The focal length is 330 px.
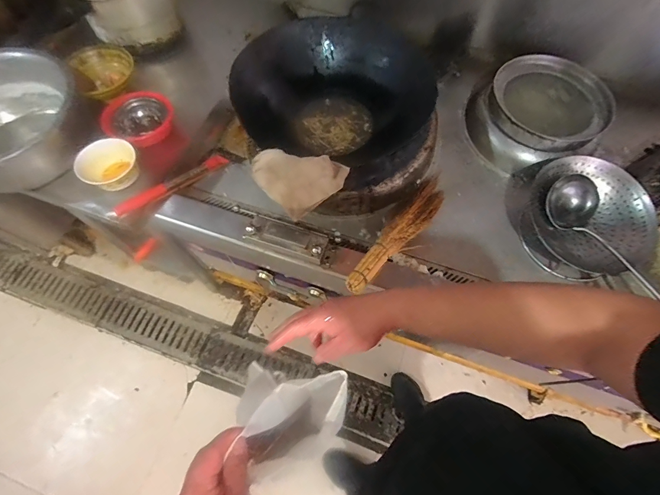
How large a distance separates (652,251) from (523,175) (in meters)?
0.335

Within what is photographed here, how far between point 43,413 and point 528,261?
186.2 centimetres

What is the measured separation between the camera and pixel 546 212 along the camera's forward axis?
0.803 meters

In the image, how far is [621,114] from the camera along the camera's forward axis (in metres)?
1.014

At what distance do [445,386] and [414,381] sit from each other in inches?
4.95

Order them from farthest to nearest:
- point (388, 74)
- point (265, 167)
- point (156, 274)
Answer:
point (156, 274), point (388, 74), point (265, 167)

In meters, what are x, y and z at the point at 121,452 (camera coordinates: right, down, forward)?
(-0.820, 0.808, 1.304)

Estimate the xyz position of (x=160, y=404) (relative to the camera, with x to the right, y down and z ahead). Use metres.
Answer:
(-0.712, 0.662, 1.392)

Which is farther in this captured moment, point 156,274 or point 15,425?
point 156,274

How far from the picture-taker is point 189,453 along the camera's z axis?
1291 millimetres

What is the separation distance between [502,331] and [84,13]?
1.249 meters

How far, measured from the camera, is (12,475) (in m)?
1.255

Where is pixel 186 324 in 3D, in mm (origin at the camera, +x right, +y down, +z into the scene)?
(-664, 358, 1534)

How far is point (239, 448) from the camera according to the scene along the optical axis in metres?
0.348

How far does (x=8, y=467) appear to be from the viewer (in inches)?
49.89

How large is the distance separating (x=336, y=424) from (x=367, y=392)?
0.178 meters

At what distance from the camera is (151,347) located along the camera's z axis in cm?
148.6

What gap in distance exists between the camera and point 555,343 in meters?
0.330

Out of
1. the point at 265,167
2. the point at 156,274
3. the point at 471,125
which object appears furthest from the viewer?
the point at 156,274

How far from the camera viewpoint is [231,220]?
2.676 feet

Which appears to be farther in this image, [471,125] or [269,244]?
[471,125]

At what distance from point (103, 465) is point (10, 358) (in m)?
0.629

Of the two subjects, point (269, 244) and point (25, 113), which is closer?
point (269, 244)
